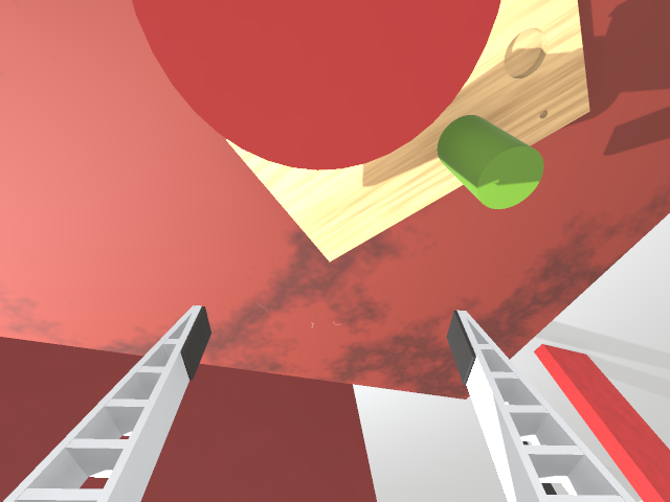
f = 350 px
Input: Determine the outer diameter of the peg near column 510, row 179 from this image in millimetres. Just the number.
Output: 33
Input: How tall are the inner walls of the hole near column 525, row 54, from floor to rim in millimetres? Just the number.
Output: 5
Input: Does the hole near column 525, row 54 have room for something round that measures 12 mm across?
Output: yes
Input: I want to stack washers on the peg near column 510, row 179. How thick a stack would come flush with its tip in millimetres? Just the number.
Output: 51
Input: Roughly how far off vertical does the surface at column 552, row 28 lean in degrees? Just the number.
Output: 90
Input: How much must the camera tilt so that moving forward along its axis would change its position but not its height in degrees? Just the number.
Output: 52
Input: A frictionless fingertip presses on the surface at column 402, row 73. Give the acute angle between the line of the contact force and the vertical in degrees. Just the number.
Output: 0
